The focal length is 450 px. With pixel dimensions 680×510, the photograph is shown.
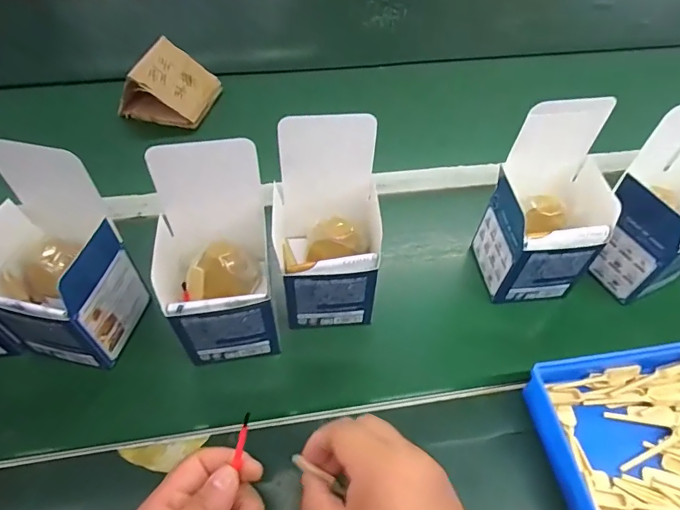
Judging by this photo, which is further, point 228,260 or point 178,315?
point 228,260

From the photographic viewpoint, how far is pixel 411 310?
582 millimetres

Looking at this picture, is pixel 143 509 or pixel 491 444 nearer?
pixel 143 509

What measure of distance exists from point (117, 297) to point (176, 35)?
3.094 ft

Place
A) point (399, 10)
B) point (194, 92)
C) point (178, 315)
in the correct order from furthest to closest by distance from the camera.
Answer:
point (399, 10) > point (194, 92) > point (178, 315)

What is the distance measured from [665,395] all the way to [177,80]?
66.3 cm

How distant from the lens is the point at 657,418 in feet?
1.221

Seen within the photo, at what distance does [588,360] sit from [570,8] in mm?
819

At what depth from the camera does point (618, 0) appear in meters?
0.920

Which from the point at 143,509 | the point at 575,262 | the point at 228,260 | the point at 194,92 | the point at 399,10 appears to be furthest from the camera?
the point at 399,10

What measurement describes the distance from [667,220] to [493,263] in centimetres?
15.1

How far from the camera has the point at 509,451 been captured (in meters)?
0.369

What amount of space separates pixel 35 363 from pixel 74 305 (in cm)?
11.3

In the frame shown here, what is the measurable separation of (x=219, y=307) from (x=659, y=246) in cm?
39.4

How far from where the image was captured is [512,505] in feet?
1.133

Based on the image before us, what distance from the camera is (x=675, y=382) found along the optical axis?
387 mm

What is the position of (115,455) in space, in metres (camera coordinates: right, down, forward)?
(-0.182, 0.163, 0.363)

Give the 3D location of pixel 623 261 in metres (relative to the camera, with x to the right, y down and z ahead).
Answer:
(0.283, 0.007, 0.448)

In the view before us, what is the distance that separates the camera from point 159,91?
23.50 inches

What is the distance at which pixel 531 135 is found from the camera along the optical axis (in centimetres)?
39.2

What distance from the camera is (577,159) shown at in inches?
16.89

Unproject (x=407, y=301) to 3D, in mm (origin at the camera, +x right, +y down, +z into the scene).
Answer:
(87, 60, 580)

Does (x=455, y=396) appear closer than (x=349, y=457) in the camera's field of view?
No
